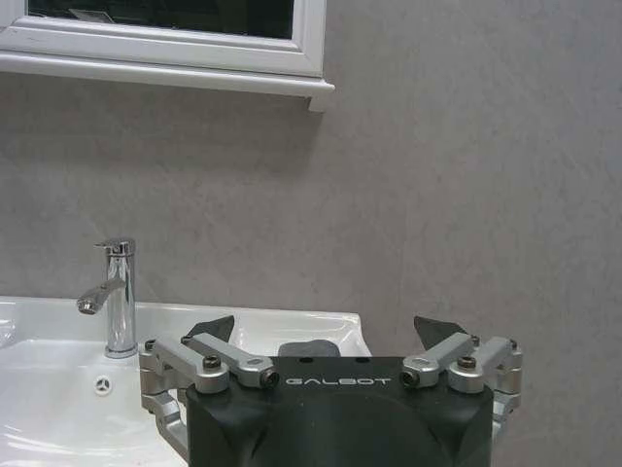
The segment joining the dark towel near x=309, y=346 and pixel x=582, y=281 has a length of 56 centimeters.
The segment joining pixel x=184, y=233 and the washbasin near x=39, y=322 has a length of 29 centimeters.
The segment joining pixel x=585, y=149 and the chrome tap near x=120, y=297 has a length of 88 centimeters.
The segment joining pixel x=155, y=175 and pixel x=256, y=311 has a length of 30 centimeters.
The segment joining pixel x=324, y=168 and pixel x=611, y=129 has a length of 56 centimeters.
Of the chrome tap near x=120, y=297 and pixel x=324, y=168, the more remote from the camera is pixel x=324, y=168.
